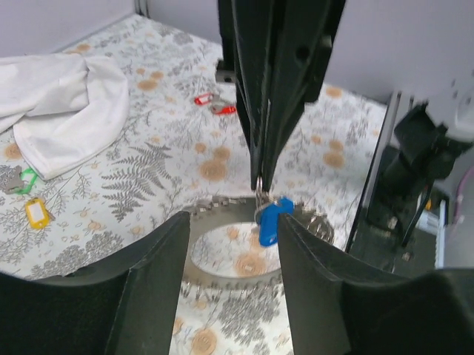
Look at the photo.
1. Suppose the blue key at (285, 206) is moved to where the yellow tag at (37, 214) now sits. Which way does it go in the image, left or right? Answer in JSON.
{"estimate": "left"}
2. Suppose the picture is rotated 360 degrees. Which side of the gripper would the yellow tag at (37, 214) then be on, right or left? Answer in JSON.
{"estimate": "left"}
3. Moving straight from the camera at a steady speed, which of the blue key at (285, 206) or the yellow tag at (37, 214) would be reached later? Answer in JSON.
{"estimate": "the yellow tag"}
